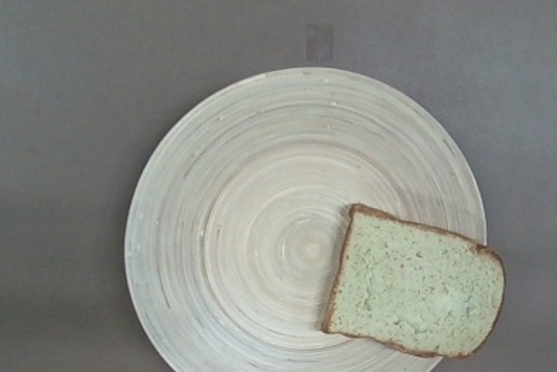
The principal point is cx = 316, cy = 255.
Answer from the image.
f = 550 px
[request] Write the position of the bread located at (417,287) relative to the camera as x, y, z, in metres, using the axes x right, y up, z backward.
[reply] (0.086, -0.028, -0.470)
